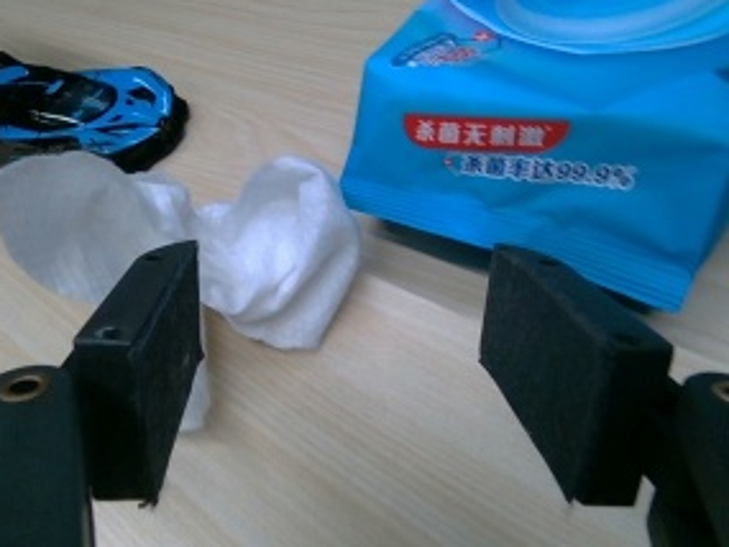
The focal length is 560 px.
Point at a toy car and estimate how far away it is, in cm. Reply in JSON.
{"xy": [19, 108], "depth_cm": 29.9}
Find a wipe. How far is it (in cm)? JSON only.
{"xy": [83, 215], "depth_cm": 15.4}
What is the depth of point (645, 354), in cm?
6.7
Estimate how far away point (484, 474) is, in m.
0.150
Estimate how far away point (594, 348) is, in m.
0.070
